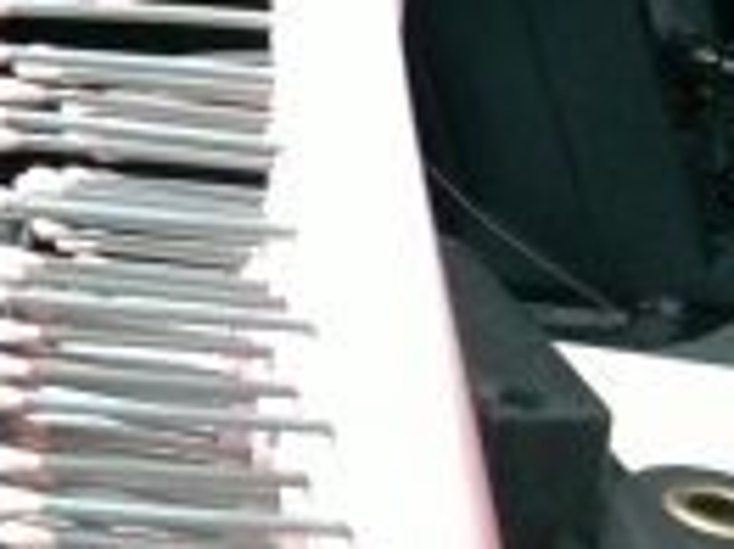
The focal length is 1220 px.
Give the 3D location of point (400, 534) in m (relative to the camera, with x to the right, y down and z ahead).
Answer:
(0.001, 0.015, 0.072)

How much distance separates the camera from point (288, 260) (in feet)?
0.272

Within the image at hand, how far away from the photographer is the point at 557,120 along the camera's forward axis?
1424 mm

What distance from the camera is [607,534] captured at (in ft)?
0.258

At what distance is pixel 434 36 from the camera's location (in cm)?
141.5

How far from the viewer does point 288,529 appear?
0.244 feet

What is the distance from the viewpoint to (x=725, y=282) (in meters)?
1.507

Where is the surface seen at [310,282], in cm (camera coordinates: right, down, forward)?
(-0.4, 0.1, 8.0)

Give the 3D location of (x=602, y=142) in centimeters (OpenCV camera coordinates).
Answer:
(24.2, -14.5, 142.1)

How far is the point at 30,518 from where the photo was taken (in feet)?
0.241

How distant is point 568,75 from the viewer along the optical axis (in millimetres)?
1384

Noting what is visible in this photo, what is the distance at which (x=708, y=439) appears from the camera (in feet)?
1.555
